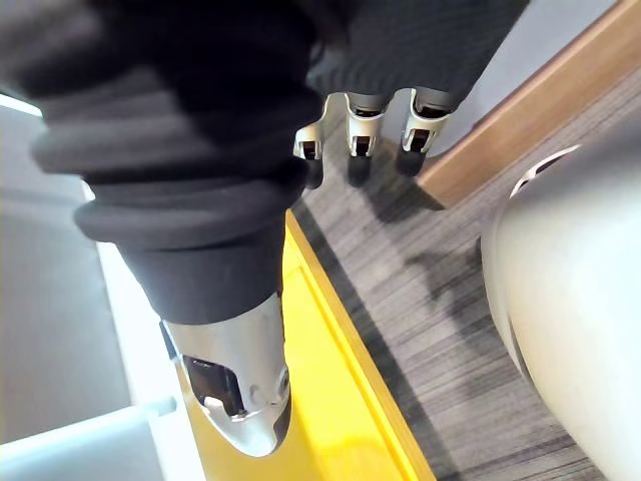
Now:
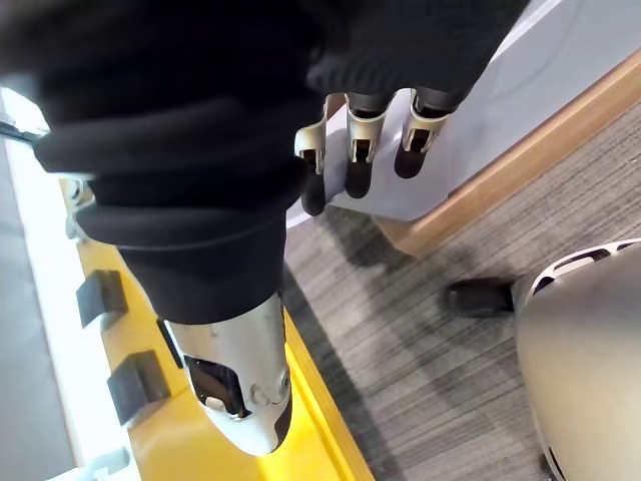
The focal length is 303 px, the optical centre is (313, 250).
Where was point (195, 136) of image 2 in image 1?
on the gripper
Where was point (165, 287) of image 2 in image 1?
on the gripper
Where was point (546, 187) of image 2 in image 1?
[584, 129]
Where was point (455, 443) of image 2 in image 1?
[482, 390]
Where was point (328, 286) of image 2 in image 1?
[357, 243]
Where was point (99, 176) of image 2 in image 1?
on the gripper
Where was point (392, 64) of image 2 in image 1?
on the gripper
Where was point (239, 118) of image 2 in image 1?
on the gripper
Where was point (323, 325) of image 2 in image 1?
[352, 281]
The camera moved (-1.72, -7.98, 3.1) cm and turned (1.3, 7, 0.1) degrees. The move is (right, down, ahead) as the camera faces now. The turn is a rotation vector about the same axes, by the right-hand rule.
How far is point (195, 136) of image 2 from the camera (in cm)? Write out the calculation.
Same point in image 1: it moves with the camera, so can't triangulate
Depth by eye ≈ 4.2 cm
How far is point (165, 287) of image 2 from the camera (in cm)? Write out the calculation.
Same point in image 1: it moves with the camera, so can't triangulate
Depth by eye ≈ 5.6 cm
